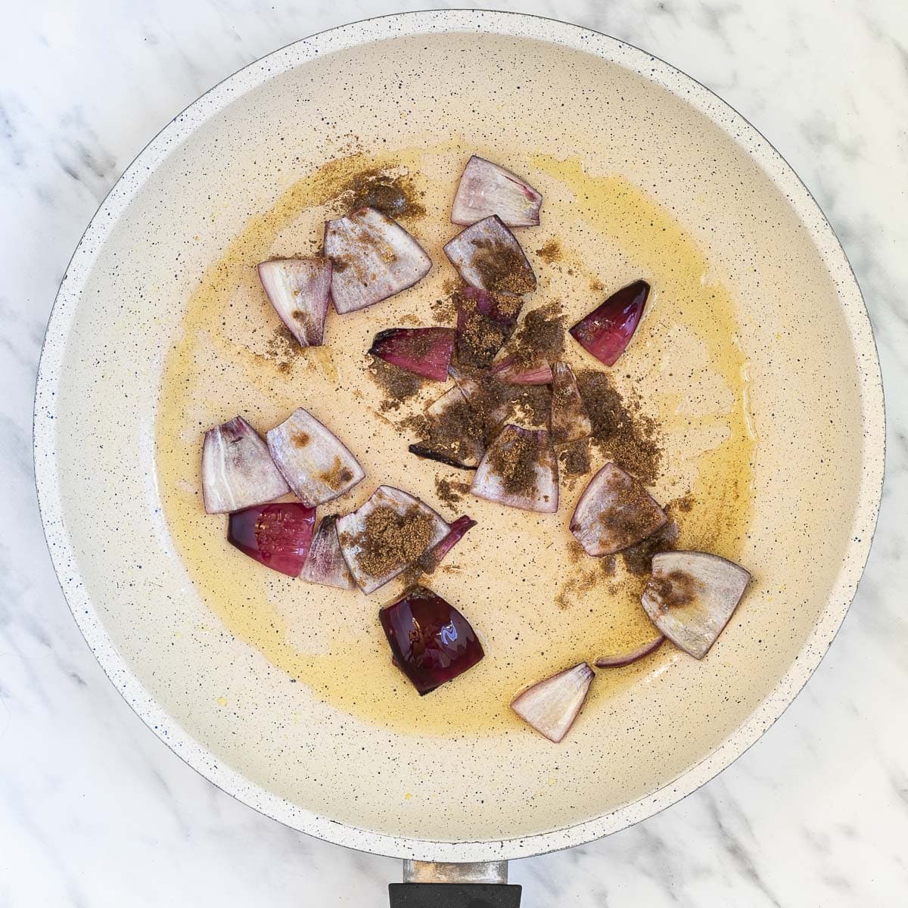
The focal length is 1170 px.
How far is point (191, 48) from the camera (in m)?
0.41
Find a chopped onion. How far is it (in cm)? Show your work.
Location: (693, 598)
Edge pixels: (672, 642), (713, 555)
Size in pixels = sqrt((713 - 672)**2 + (642 - 555)**2) = 96 px
True size ~ 3.3 cm
Depth = focal length * true size / size in pixels = 1170 * 3.3 / 96 = 40.2 cm
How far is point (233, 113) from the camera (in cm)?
38.2
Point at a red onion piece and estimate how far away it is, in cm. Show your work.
Location: (359, 530)
Edge pixels: (348, 567), (423, 501)
Size in pixels = sqrt((423 - 348)**2 + (567 - 501)**2) = 100 px
True size ~ 3.4 cm
Depth = focal length * true size / size in pixels = 1170 * 3.4 / 100 = 39.8 cm
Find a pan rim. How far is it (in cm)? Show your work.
Location: (212, 110)
Edge pixels: (40, 384), (879, 467)
Size in pixels = sqrt((879 - 40)**2 + (467 - 384)**2) = 843 px
True size ~ 27.1 cm
Depth = focal length * true size / size in pixels = 1170 * 27.1 / 843 = 37.6 cm
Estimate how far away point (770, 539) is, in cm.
40.0
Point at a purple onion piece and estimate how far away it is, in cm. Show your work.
Location: (371, 259)
Edge pixels: (328, 257), (430, 259)
Size in pixels = sqrt((430 - 328)**2 + (259 - 257)**2) = 102 px
True size ~ 3.4 cm
Depth = focal length * true size / size in pixels = 1170 * 3.4 / 102 = 39.0 cm
